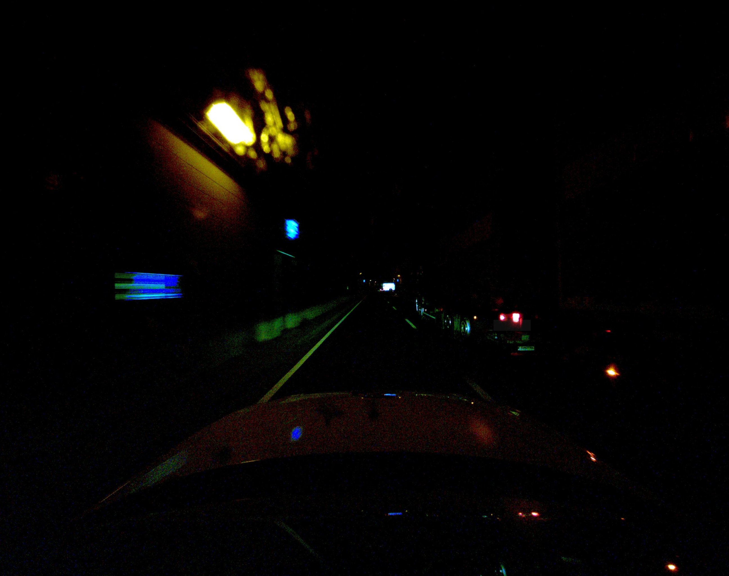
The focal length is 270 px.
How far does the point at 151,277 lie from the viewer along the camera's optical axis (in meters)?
3.35

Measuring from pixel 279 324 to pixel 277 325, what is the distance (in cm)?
7

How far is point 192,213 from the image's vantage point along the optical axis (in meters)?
4.15

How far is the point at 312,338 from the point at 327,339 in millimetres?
463

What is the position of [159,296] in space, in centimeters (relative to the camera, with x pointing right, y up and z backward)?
(-269, -12, -349)

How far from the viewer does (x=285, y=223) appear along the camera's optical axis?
8.53 m

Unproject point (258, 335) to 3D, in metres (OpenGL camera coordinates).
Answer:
(-2.62, -1.14, -6.41)

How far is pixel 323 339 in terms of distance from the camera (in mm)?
8068

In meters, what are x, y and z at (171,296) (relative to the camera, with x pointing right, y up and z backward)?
(-2.70, -0.14, -3.72)

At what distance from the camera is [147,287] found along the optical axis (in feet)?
10.8

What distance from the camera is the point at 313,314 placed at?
12168 mm

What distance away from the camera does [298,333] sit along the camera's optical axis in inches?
325

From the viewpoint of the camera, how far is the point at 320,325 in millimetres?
10060

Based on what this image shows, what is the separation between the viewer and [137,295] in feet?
10.3

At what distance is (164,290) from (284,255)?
5027mm
